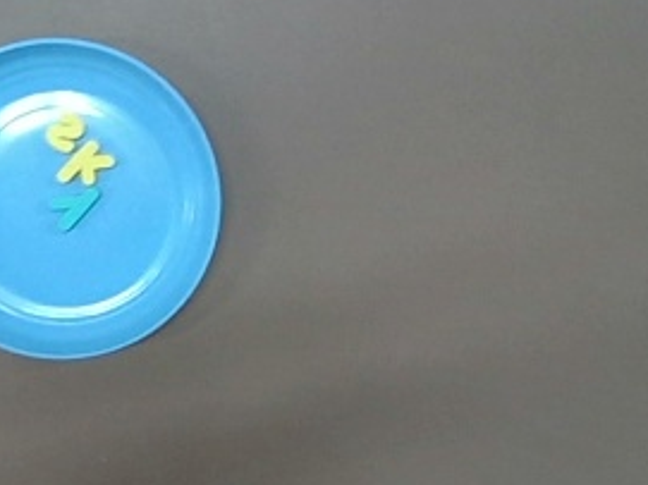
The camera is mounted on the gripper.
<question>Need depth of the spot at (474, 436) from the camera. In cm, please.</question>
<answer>65 centimetres</answer>
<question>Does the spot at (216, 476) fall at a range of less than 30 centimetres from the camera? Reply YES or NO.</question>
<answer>NO</answer>
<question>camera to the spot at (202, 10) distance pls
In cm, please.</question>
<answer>58 centimetres</answer>
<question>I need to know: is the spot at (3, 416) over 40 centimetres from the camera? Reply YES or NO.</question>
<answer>YES</answer>
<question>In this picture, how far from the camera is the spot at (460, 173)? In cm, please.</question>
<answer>63 centimetres</answer>
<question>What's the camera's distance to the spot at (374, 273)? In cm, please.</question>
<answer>62 centimetres</answer>
